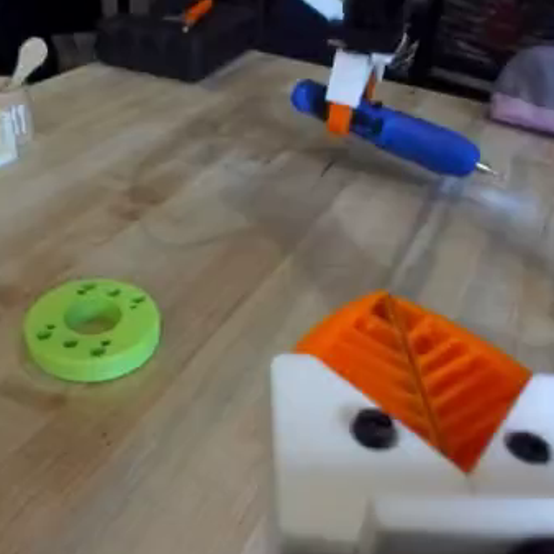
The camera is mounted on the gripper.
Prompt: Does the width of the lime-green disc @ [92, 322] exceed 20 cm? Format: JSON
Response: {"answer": false}

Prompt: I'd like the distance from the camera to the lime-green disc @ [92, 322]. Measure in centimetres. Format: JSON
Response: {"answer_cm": 42.4}

